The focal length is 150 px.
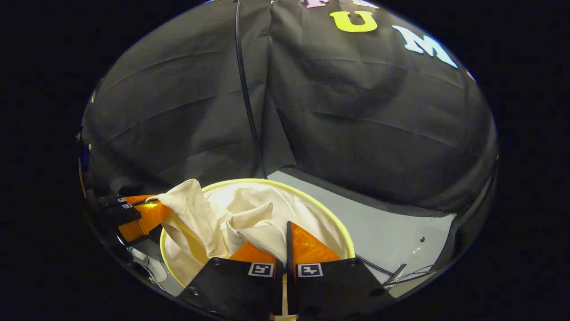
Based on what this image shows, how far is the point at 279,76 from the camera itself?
710 millimetres

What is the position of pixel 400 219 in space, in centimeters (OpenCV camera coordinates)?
(56.5, 31.2, 48.9)

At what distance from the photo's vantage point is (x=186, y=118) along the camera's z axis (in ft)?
1.981

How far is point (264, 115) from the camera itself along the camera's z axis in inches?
31.58

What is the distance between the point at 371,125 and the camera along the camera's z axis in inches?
21.61

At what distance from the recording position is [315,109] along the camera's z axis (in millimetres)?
688

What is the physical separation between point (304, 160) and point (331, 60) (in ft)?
2.230

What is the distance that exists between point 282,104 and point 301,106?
0.440 ft

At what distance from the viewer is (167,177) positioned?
671mm

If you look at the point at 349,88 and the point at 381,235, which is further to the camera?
the point at 349,88

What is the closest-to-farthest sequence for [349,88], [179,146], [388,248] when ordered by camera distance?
[388,248], [349,88], [179,146]

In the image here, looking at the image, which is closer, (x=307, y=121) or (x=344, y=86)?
(x=344, y=86)

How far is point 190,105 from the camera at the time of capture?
1.912ft

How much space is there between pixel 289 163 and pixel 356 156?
0.458m

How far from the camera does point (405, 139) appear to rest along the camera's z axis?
0.468 meters

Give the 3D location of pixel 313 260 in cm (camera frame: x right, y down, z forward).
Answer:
(1.8, 7.3, 7.5)

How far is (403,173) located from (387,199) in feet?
0.640

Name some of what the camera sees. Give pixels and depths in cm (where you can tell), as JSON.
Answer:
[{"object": "laundry hamper", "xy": [330, 219]}, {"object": "grey floor", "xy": [388, 227], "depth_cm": 47.5}]
